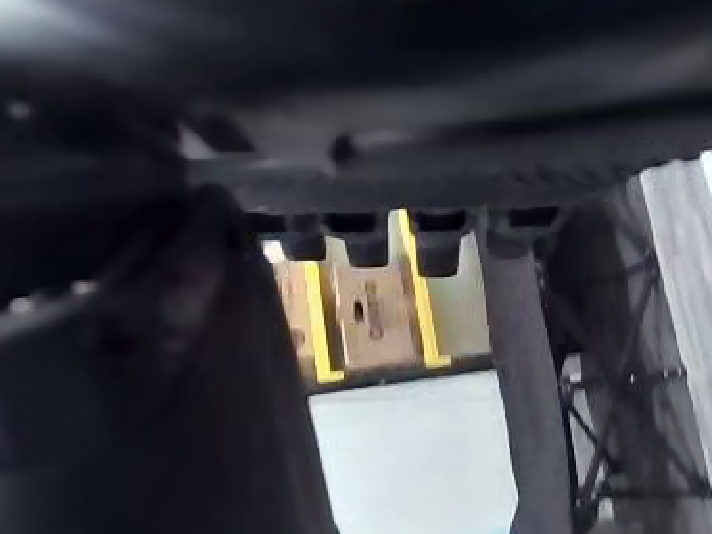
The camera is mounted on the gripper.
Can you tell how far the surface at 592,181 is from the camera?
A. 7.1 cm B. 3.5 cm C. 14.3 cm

A

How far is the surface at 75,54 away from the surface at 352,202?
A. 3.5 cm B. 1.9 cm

A

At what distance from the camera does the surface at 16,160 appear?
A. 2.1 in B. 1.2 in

A

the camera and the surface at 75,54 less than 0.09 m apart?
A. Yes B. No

A

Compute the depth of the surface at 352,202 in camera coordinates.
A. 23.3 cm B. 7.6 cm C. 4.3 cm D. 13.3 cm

B

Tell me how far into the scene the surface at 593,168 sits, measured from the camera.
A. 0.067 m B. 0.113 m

A

